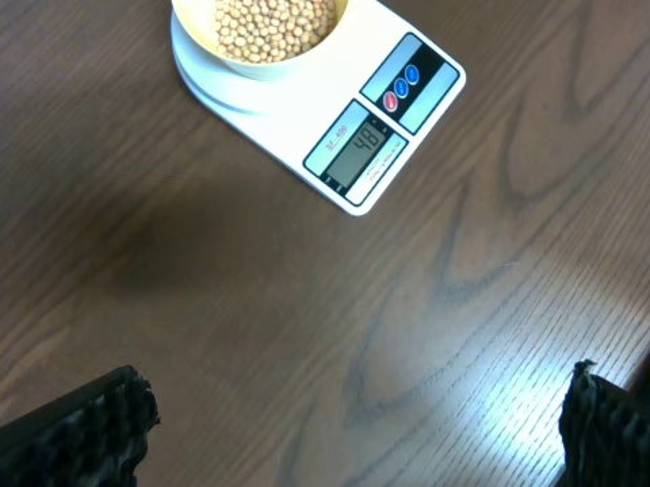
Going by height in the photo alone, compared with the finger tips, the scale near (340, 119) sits higher.
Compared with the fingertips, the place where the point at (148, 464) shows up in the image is lower.
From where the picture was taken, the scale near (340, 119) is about 342 millimeters away.
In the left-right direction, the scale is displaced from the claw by 17 millimeters to the left.
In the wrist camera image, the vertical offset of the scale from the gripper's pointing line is 9 millimeters up.
